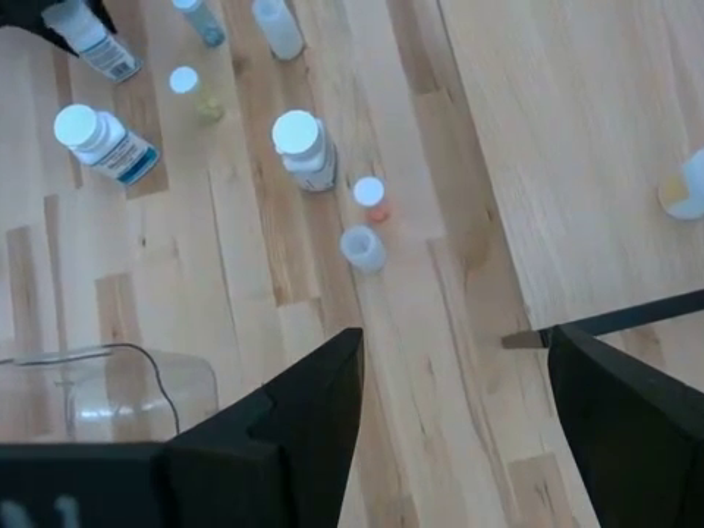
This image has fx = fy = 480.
Q1. To place the white medicine bottle seen at column 305, row 147 at the round whitish cap seen at column 77, row 119, which direction across the image would it travel, left or right?
A1. Left.

Q2. In this wrist-camera shot, is the white medicine bottle seen at column 305, row 147 to the right or the left of the small pale translucent bottle seen at column 188, row 87?
A2. Right.

Q3. Is the white medicine bottle seen at column 305, row 147 narrow enough for a parallel gripper with a 69 mm stroke?
A3. Yes.

